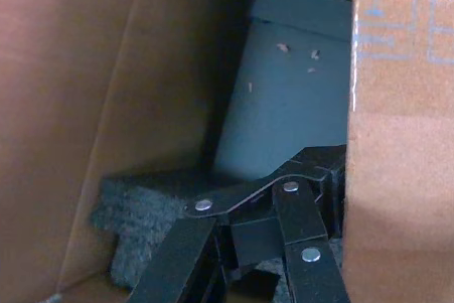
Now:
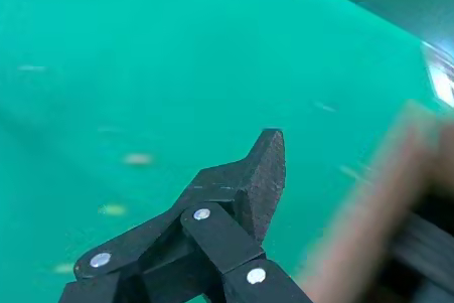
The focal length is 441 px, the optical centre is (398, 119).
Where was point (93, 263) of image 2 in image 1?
on the gripper
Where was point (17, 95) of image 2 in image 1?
out of view
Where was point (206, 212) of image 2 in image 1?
on the gripper
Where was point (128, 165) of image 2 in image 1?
out of view
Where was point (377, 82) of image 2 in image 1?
out of view
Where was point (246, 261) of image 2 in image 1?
on the gripper
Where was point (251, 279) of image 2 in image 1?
on the gripper
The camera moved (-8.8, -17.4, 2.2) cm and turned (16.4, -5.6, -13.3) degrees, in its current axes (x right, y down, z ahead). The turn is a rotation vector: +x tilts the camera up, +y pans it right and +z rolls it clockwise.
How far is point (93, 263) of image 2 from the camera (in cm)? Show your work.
In image 1: it moves with the camera, so can't triangulate
Estimated depth ≈ 8.7 cm
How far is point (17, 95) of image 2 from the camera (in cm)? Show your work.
In image 1: out of view, so can't triangulate
Estimated depth ≈ 50.4 cm
